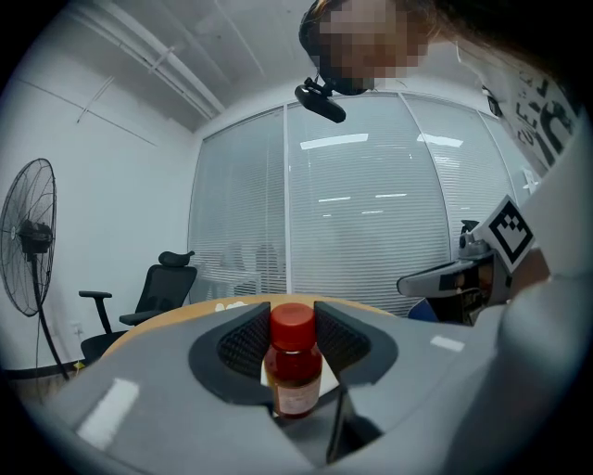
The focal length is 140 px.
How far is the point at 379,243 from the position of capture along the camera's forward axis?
0.786m

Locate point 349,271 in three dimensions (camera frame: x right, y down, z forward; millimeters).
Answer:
(337, 211, 820)

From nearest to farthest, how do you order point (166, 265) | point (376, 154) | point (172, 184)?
point (376, 154) < point (166, 265) < point (172, 184)

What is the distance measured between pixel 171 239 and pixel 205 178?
71.0 centimetres

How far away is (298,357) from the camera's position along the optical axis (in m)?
0.086

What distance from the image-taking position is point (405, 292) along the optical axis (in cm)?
15.0

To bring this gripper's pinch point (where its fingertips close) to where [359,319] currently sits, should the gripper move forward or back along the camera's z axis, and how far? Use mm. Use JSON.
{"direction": "back", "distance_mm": 43}

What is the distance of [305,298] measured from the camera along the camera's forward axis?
79.6cm

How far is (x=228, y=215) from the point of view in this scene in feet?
3.647

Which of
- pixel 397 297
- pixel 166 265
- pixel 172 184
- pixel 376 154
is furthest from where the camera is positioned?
pixel 172 184

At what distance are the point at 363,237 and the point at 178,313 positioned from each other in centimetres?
106.1

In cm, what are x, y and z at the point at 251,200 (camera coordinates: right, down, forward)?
(-34.6, -28.9, 106.1)

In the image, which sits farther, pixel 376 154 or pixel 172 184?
pixel 172 184

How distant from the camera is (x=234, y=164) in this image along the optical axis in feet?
3.772

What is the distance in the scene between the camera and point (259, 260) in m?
0.997

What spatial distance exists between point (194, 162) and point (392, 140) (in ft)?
6.497

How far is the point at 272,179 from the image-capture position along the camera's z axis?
1.027 m

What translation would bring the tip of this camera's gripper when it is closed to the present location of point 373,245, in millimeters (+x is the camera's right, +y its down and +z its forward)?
(476, -4, 684)

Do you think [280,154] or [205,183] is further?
[205,183]

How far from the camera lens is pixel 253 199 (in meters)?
1.058

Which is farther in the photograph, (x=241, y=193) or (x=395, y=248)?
(x=241, y=193)

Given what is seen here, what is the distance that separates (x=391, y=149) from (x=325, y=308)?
1.193 metres

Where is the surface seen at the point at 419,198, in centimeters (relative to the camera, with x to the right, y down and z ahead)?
(81.8, -25.3, 72.8)

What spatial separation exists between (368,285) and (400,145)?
103.1 centimetres

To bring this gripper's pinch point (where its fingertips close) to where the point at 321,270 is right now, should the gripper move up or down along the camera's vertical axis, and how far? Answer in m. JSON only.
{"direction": "down", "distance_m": 0.158}

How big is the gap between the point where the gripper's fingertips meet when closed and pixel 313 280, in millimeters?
806

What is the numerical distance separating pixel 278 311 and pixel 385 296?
0.914 metres
